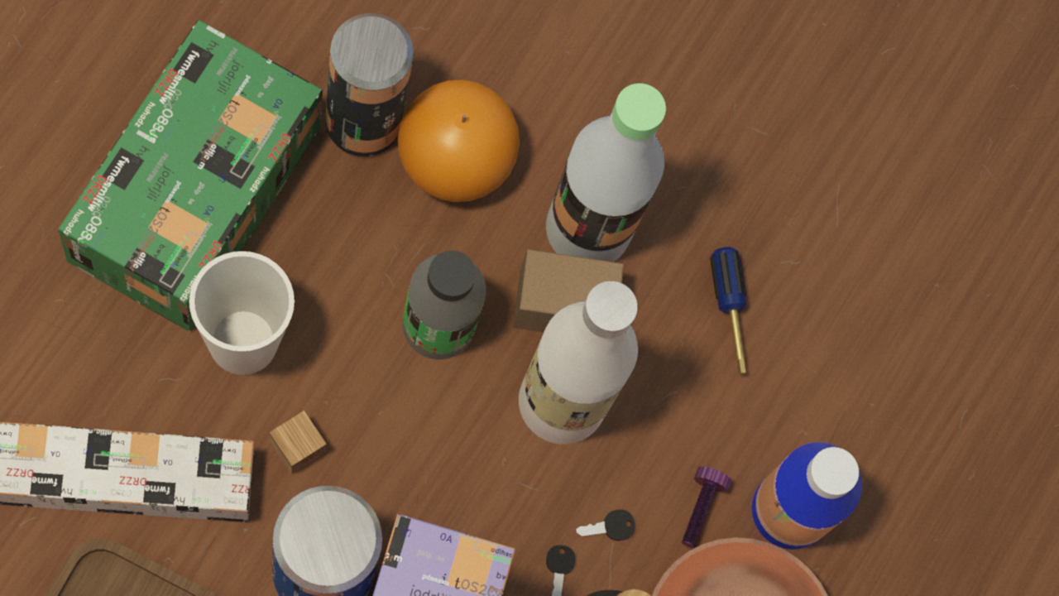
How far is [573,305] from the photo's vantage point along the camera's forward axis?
141.9 centimetres

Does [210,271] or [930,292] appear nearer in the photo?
[210,271]

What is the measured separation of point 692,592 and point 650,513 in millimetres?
60

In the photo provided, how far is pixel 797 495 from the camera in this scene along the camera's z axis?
1.45 metres

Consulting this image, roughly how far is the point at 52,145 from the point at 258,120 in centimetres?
15.8

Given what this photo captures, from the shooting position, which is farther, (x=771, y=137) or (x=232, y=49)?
(x=771, y=137)

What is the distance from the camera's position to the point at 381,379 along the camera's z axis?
1.54m

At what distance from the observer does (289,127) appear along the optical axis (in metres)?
1.51

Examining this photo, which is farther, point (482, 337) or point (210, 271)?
point (482, 337)

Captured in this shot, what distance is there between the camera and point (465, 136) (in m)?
1.52

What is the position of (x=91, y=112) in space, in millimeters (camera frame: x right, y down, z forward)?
(-301, -127, 1575)

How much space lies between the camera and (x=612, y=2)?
5.387 ft

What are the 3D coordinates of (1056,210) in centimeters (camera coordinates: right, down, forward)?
(37.5, -6.2, 163.4)

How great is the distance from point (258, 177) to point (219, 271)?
7.2 cm

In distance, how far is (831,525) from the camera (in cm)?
146.5

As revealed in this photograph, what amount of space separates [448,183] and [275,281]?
0.461ft

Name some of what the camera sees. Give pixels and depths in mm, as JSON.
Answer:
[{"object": "bottle", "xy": [581, 365], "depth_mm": 1392}, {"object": "box", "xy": [557, 285], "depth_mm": 1528}]

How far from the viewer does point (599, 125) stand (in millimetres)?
1435
